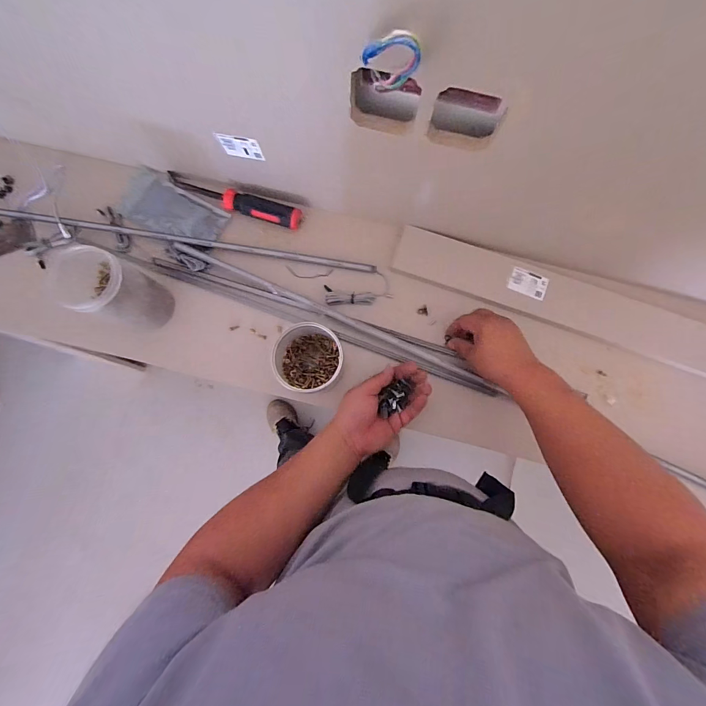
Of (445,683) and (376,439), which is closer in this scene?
(445,683)

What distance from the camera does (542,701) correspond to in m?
0.191

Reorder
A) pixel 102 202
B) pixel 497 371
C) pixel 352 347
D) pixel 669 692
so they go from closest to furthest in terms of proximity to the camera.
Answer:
1. pixel 669 692
2. pixel 497 371
3. pixel 352 347
4. pixel 102 202

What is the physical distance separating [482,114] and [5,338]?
1.032 metres

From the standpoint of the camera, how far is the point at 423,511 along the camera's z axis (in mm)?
373

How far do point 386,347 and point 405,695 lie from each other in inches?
16.39

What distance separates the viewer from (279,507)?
1.394 feet

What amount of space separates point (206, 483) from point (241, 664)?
0.780 meters

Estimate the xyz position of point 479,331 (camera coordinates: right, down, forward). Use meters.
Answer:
(0.183, -0.030, 0.491)

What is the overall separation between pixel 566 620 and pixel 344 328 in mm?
423

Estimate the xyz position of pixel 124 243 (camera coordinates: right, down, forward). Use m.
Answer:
(-0.412, -0.197, 0.615)

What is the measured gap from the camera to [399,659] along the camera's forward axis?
0.220 meters

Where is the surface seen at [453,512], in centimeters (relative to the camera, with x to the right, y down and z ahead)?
(10.9, 17.2, 36.8)

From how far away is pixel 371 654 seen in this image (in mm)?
223

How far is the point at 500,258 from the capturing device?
0.579 m

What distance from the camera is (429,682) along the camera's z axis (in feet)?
0.673

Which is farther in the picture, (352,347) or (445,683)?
(352,347)

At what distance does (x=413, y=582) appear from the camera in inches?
11.33

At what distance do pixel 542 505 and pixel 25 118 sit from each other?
46.99 inches

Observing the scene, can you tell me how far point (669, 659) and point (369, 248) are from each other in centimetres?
55.0

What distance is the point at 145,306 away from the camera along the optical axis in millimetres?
522

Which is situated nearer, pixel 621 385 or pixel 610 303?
pixel 621 385

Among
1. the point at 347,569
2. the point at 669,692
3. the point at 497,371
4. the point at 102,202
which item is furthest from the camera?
the point at 102,202
